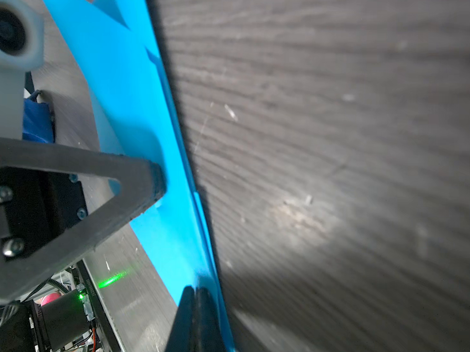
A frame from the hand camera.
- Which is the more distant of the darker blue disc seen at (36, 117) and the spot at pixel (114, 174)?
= darker blue disc seen at (36, 117)
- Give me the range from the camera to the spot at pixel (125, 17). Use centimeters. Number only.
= 7.9
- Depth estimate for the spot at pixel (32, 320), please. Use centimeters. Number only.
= 24.7
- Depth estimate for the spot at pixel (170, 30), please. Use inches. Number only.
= 2.8
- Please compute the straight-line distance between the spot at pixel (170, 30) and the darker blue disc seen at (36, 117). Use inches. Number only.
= 11.0
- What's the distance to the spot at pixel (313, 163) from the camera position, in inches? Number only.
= 2.0
